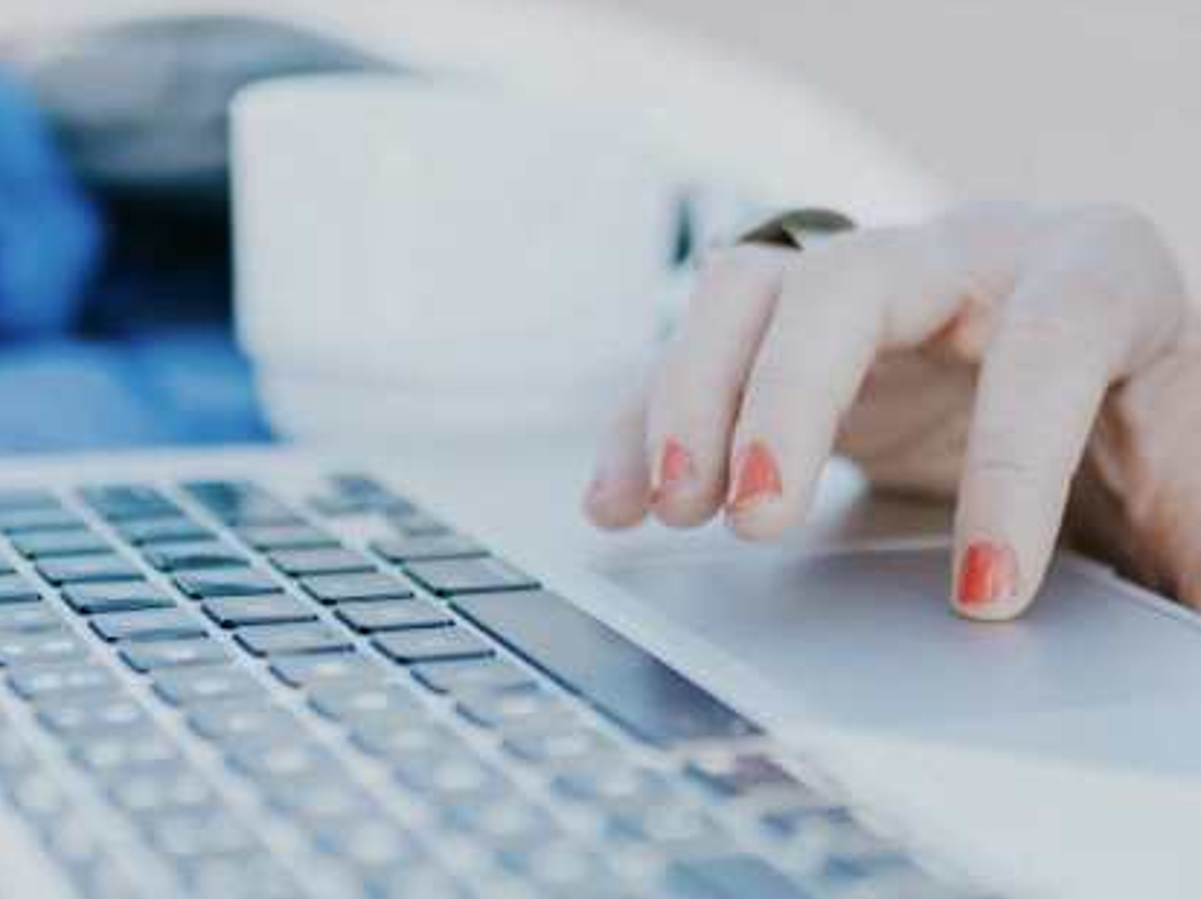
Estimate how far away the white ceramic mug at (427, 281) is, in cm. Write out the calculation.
Opposite edges: (232, 256), (680, 256)
Physical span ≈ 13.5 cm
Span in the image = 680 - 232 = 448 px
Focal length ≈ 2360 px
Depth = focal length · physical span / span in the image = 2360 · 13.5 / 448 = 71.1 cm
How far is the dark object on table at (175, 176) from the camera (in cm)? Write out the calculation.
Opposite edges: (21, 66), (382, 66)
Physical span ≈ 14.7 cm
Span in the image = 382 - 21 = 361 px
Depth = focal length · physical span / span in the image = 2360 · 14.7 / 361 = 96.1 cm
